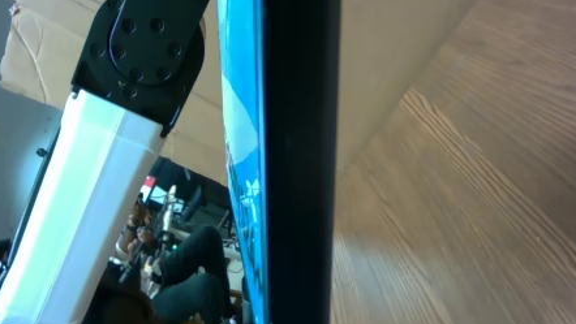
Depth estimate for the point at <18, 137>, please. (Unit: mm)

4266 millimeters

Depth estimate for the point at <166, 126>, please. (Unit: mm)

250 millimeters

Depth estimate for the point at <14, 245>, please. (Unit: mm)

268 millimeters

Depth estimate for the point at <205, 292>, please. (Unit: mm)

2120 millimeters

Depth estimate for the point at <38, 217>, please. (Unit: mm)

257 millimeters

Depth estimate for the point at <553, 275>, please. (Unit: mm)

427 millimeters

